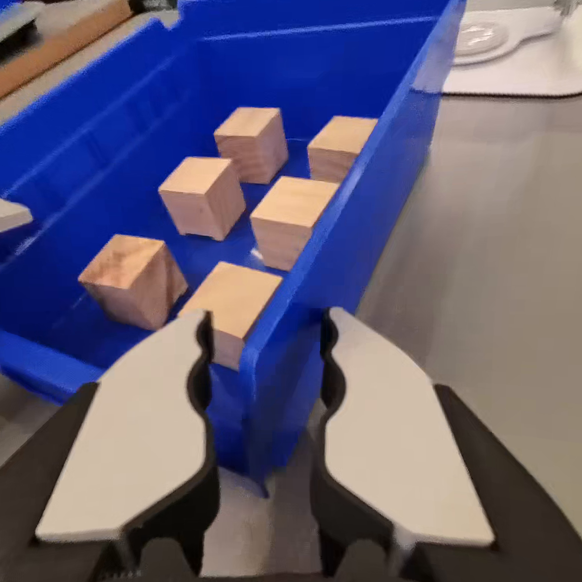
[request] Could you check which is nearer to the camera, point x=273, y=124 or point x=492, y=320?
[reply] Point x=492, y=320.
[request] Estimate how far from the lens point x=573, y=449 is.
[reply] 6.1 inches.
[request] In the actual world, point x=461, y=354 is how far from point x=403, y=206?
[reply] 4.3 inches.
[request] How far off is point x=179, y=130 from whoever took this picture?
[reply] 13.2 inches.
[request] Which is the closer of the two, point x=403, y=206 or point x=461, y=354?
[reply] Point x=461, y=354.
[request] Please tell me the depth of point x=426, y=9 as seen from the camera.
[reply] 10.5 inches.
